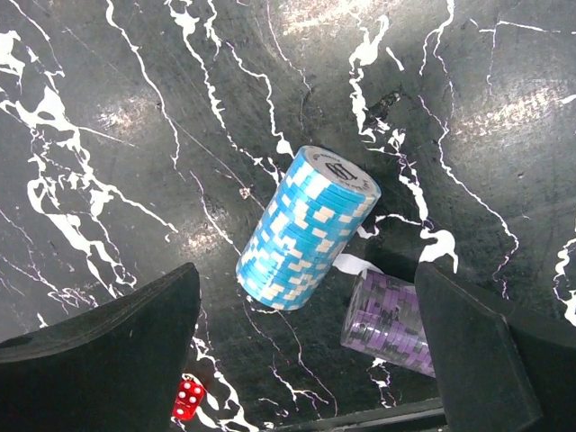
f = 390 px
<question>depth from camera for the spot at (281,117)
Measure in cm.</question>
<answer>about 18.4 centimeters</answer>
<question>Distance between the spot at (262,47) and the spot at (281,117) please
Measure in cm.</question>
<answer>about 3.1 centimeters</answer>
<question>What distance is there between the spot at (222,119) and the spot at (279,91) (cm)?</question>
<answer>about 3.1 centimeters</answer>
